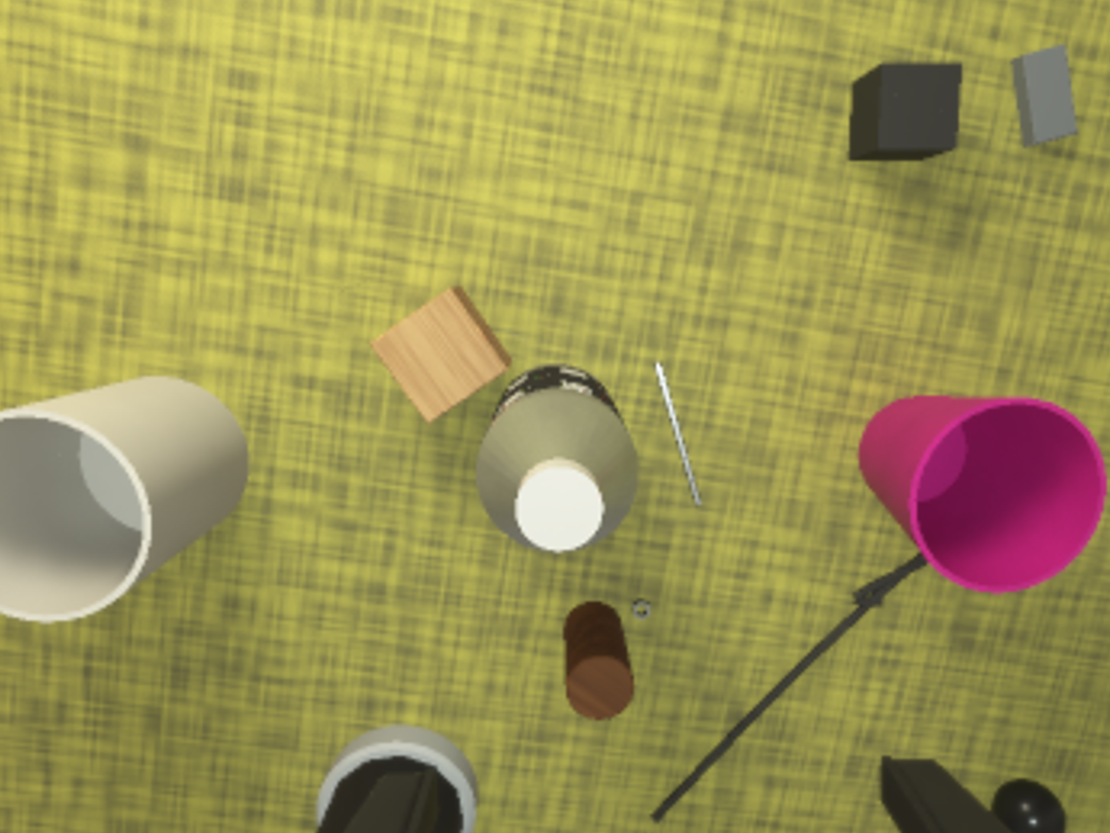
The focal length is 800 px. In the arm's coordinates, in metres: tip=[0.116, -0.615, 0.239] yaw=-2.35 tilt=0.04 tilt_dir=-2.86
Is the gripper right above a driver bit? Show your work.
Driver bit: pixel (677, 432)
Spot straight below the gripper: (595, 486)
Offset right in the picture ≈ 0.054 m
Offset up in the picture ≈ -0.014 m (measured in the arm's xy plane; from this camera angle, the point appears above the landing spot)
Picture right, in the arm's axes = (cos(yaw), sin(yaw)) = (cos(-2.35), sin(-2.35)) = (-0.703, -0.711)
Picture up, in the arm's axes = (-sin(yaw), cos(yaw)) = (0.711, -0.703)
Move = offset right · picture right + offset up · picture up = 0.054 · (-0.703, -0.711) + (-0.014) · (0.711, -0.703) = (-0.048, -0.029) m
Target = tip + move = (0.116, -0.615) + (-0.048, -0.029) = (0.068, -0.644) m
Distance to move = √((-0.048)² + (-0.029)²) = 0.056 m
Lined up (within 0.02 m)? 0.056 ≥ 0.02, so no
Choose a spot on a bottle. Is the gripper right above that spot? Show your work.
Bottle: pixel (558, 435)
Spot straight below the gripper: (595, 486)
Offset right in the picture ≈ -0.012 m
Offset up in the picture ≈ 0.012 m
Picture right, in the arm's axes = (cos(yaw), sin(yaw)) = (cos(-2.35), sin(-2.35)) = (-0.703, -0.711)
Picture up, in the arm's axes = (-sin(yaw), cos(yaw)) = (0.711, -0.703)
Move = offset right · picture right + offset up · picture up = -0.012 · (-0.703, -0.711) + 0.012 · (0.711, -0.703) = (0.017, 0.000) m
Target = tip + move = (0.116, -0.615) + (0.017, 0.000) = (0.133, -0.615) m
Distance to move = √(0.017² + 0.000²) = 0.017 m
Lined up (within 0.02 m)? 0.017 < 0.02, so yes
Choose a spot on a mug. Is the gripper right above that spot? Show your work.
Mug: pixel (69, 500)
Spot straight below the gripper: (595, 486)
Offset right in the picture ≈ -0.261 m
Offset up in the picture ≈ -0.037 m
Picture right, in the arm's axes = (cos(yaw), sin(yaw)) = (cos(-2.35), sin(-2.35)) = (-0.703, -0.711)
Picture up, in the arm's axes = (-sin(yaw), cos(yaw)) = (0.711, -0.703)
Move = offset right · picture right + offset up · picture up = -0.261 · (-0.703, -0.711) + (-0.037) · (0.711, -0.703) = (0.157, 0.212) m
Target = tip + move = (0.116, -0.615) + (0.157, 0.212) = (0.273, -0.403) m
Distance to move = √(0.157² + 0.212²) = 0.264 m
Lined up (within 0.02 m)? 0.264 ≥ 0.02, so no
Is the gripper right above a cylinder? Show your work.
Cylinder: pixel (596, 660)
Spot straight below the gripper: (595, 486)
Offset right in the picture ≈ 0.005 m
Offset up in the picture ≈ -0.113 m
Picture right, in the arm's axes = (cos(yaw), sin(yaw)) = (cos(-2.35), sin(-2.35)) = (-0.703, -0.711)
Picture up, in the arm's axes = (-sin(yaw), cos(yaw)) = (0.711, -0.703)
Move = offset right · picture right + offset up · picture up = 0.005 · (-0.703, -0.711) + (-0.113) · (0.711, -0.703) = (-0.084, 0.076) m
Target = tip + move = (0.116, -0.615) + (-0.084, 0.076) = (0.032, -0.539) m
Distance to move = √((-0.084)² + 0.076²) = 0.113 m
Lined up (within 0.02 m)? 0.113 ≥ 0.02, so no
